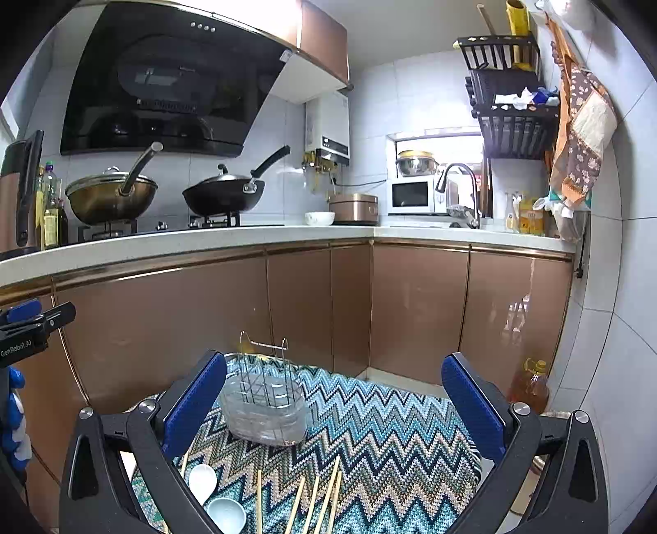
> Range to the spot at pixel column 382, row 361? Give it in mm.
roughly 1222 millimeters
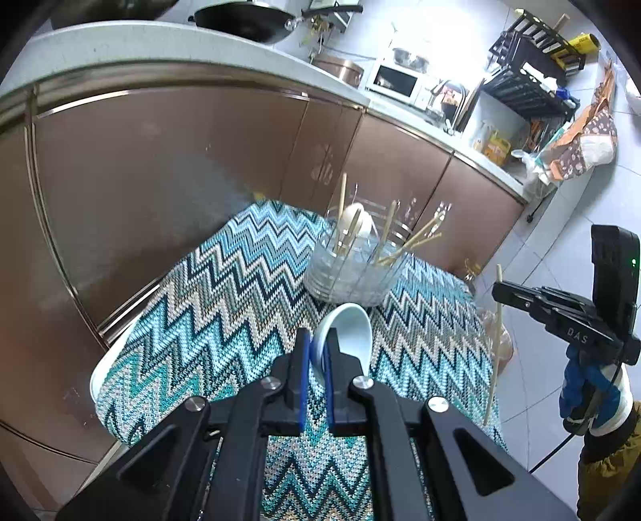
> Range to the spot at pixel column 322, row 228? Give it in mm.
roughly 549 millimeters
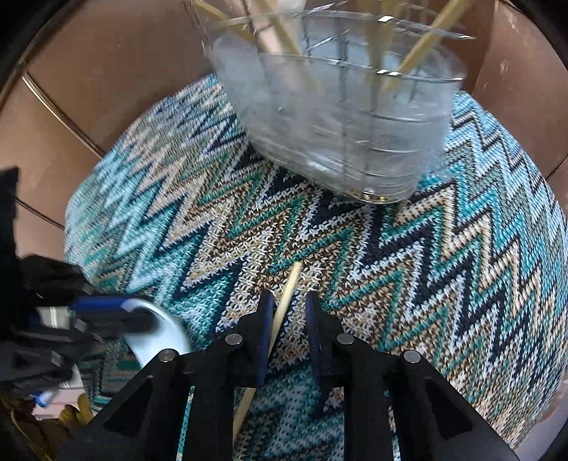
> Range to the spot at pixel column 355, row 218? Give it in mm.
roughly 134 millimeters
